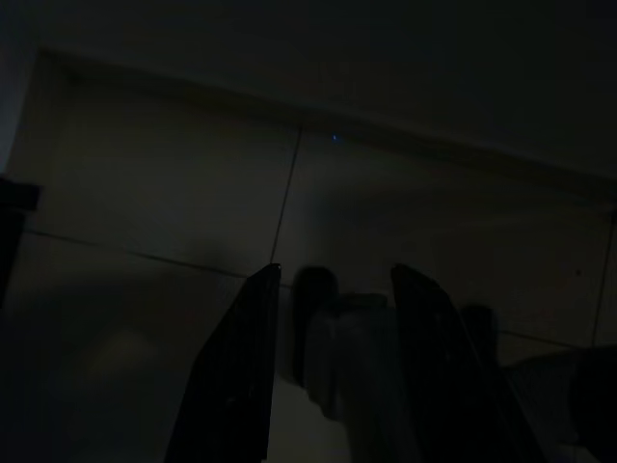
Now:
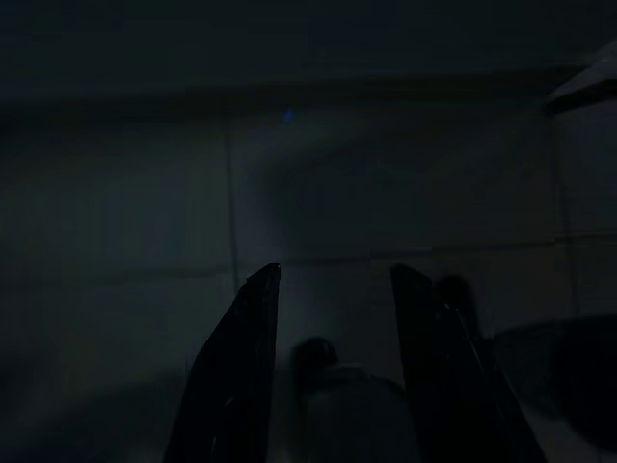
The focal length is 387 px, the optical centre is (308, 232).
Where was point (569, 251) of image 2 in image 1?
[594, 343]
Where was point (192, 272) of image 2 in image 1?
[213, 280]
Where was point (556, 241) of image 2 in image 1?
[584, 330]
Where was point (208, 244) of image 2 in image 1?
[235, 256]
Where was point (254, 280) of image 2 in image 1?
on the gripper
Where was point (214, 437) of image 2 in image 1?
on the gripper
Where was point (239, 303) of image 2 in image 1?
on the gripper
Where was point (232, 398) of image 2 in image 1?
on the gripper
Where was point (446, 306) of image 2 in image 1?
on the gripper
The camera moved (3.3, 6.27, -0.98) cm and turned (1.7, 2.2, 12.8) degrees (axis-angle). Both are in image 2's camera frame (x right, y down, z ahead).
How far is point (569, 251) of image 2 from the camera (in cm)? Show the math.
Match in image 1: (594, 343)
Lens distortion: small
Without the rotation = (594, 343) rotated by (-1.7, -2.2, -12.8) degrees = (592, 289)
Disparity in y = 289 - 251 = 38 px
Pixels from centre = 289 - 232 = 57 px
Depth = (focal length * move down - pixels from centre * move ahead) / disparity = (387 * 6.27 - 57 * (-0.98)) / 38 = (2426.49 - (-55.86)) / 38 = 2482.35 / 38 = 65.3 cm
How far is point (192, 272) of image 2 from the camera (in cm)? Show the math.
Match in image 1: (213, 280)
Lens distortion: small
Without the rotation = (213, 280) rotated by (-1.7, -2.2, -12.8) degrees = (211, 314)
Disparity in y = 314 - 272 = 42 px
Pixels from centre = 314 - 232 = 82 px
Depth = (focal length * move down - pixels from centre * move ahead) / disparity = (387 * 6.27 - 82 * (-0.98)) / 42 = (2426.49 - (-80.36)) / 42 = 2506.85 / 42 = 59.7 cm
